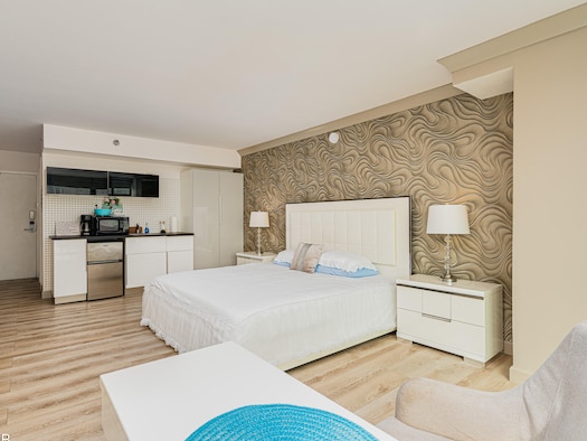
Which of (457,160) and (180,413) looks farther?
(457,160)

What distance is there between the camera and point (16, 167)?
20.5 ft

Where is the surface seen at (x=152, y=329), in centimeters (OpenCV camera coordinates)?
(-149, 115, 355)

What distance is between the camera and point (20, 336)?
339 centimetres

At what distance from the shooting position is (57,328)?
3654mm

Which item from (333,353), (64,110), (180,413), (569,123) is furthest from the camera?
(64,110)

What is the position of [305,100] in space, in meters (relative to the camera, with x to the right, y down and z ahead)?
(0.13, -1.34, 3.84)

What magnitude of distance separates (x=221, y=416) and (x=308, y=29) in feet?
7.82

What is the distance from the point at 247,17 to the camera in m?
2.23

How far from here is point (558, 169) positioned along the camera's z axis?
7.87 ft

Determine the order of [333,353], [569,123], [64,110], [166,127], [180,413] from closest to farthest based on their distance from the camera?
[180,413], [569,123], [333,353], [64,110], [166,127]

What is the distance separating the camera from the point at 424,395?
1.35m

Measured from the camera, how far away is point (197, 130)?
4974 millimetres

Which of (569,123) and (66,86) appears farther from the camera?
(66,86)

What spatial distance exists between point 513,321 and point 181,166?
5.45m

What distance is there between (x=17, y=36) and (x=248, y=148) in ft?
13.4

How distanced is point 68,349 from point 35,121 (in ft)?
10.0

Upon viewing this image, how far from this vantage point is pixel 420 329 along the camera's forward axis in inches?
127

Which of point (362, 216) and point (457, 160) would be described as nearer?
point (457, 160)

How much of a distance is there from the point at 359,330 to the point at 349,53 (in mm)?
2383

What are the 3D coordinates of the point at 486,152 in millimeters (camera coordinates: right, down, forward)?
(1757, -618, 3234)

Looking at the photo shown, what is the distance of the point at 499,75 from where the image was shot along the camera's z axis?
2726 millimetres

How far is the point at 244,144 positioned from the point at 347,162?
226 centimetres
